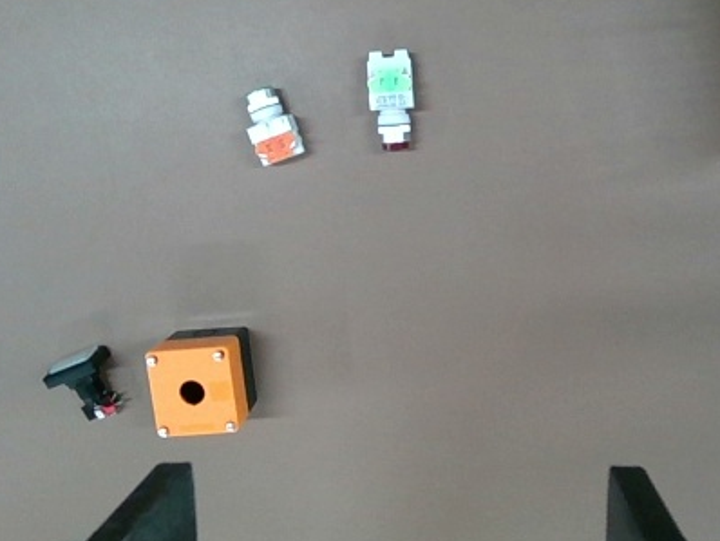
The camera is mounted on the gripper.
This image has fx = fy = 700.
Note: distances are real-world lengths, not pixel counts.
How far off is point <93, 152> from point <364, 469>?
385 mm
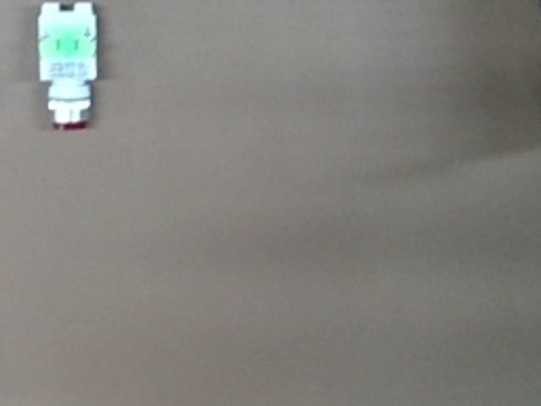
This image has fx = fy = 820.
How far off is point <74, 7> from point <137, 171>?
123 mm
